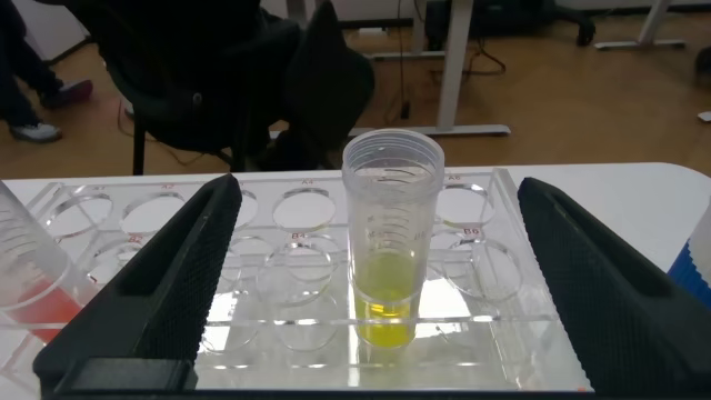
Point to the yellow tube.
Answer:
[390, 238]

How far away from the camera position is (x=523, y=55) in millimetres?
2248

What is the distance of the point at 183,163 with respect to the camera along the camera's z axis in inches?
61.69

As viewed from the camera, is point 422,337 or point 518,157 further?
point 518,157

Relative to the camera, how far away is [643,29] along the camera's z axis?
2177 mm

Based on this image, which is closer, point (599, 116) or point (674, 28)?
point (599, 116)

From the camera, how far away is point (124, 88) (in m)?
0.92

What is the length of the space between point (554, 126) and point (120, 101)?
2303 millimetres

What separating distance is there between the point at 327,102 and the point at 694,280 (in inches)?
34.34

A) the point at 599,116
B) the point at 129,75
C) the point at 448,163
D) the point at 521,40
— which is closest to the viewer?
the point at 129,75

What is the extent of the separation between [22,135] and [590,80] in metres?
2.94

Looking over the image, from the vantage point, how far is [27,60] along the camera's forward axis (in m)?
1.78

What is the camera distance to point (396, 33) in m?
2.68

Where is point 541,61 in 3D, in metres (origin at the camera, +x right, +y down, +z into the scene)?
(1.142, -0.861, 2.163)

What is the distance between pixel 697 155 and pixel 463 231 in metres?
1.84

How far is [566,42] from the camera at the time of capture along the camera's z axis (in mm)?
2369

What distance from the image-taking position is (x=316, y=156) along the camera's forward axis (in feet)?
3.71

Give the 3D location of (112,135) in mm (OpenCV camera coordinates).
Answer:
(-1191, -343, 1775)
